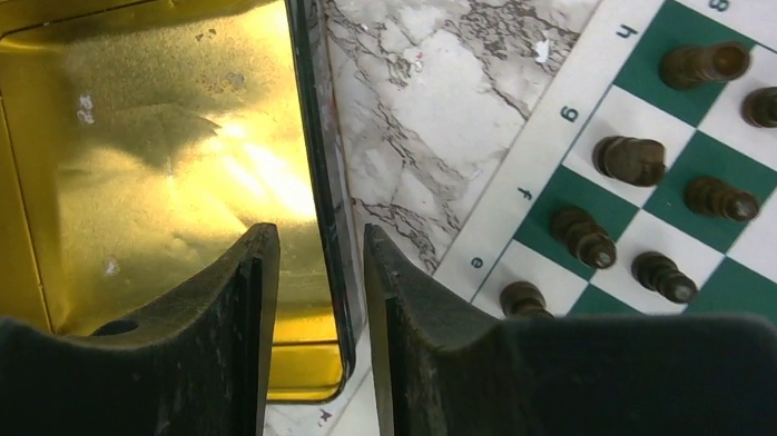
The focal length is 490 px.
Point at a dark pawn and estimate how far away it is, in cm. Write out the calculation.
Pixel: (578, 230)
Opposite edges: (570, 253), (598, 224)
Apparent span = sqrt((598 - 570)^2 + (253 - 224)^2) = 40 px
Real span ≈ 1.5 cm
Distance = focal length * real span / apparent span = 490 * 1.5 / 40 = 18.4 cm
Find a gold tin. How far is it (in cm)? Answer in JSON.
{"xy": [116, 91], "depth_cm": 23.1}
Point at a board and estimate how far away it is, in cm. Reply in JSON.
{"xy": [679, 1], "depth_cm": 18.4}
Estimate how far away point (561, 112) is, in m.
0.197
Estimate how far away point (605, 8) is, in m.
0.189
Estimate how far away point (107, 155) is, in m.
0.237
